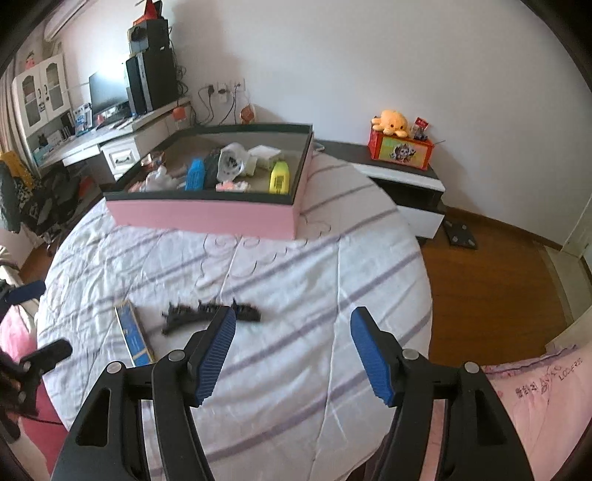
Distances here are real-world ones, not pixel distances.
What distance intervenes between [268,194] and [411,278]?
165mm

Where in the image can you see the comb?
(207, 315)

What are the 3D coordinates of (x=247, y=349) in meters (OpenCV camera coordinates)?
(-0.034, 0.075, 0.166)

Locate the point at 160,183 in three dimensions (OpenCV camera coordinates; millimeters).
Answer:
(-184, -98, 272)

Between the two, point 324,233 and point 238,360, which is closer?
point 238,360

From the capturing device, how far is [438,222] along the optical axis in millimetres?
1038

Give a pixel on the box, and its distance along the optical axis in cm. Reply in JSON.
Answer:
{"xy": [133, 335], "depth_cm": 15.7}

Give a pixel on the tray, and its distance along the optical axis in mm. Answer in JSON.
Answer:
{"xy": [207, 218], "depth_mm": 240}

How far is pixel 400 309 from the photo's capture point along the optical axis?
18.5cm

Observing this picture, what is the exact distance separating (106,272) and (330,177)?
34.1 cm

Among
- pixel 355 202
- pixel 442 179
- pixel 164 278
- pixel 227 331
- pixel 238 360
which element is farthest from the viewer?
pixel 442 179

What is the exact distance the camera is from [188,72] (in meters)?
0.944

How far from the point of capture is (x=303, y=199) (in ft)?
0.960

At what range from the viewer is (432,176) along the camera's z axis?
0.975 metres

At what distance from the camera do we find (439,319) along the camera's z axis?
891 mm

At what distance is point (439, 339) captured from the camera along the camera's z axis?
0.828 m

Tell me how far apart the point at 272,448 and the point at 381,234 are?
0.775 feet

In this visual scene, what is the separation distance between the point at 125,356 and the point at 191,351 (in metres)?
0.148

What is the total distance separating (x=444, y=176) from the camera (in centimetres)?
119.9

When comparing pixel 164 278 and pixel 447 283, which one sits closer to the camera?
pixel 164 278
